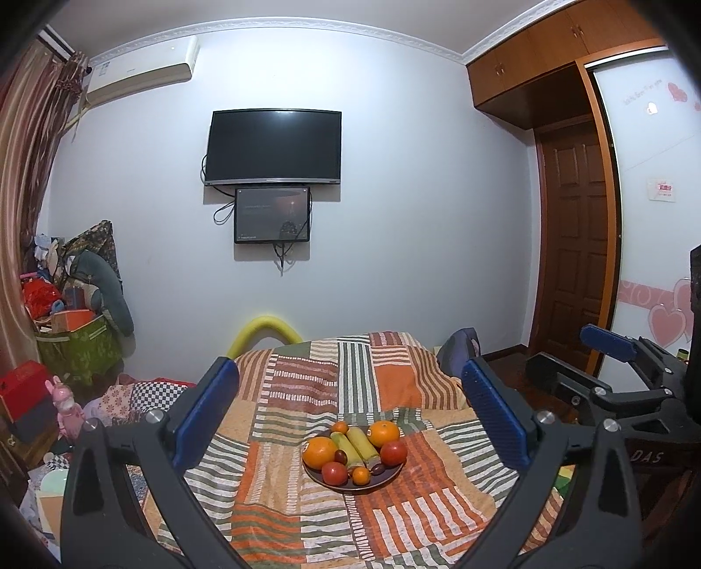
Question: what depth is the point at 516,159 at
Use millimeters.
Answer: 1763 millimeters

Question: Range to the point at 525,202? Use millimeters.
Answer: 1848 millimeters

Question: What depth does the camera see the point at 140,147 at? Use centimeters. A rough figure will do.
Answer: 107 centimeters

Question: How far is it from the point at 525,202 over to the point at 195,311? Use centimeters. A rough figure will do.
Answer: 253 centimeters

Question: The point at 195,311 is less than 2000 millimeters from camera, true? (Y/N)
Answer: Y

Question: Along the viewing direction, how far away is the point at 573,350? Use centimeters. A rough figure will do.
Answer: 152 centimeters

